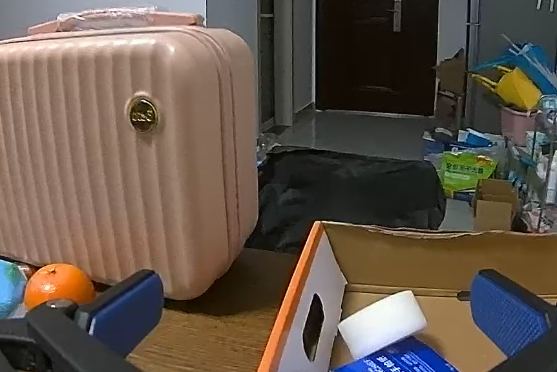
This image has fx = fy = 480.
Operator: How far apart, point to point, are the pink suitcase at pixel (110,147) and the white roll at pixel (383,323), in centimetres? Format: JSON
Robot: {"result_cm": 24.9}
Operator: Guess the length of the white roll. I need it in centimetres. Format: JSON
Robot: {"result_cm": 5.8}
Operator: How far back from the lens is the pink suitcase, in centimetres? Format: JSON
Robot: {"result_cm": 36.6}
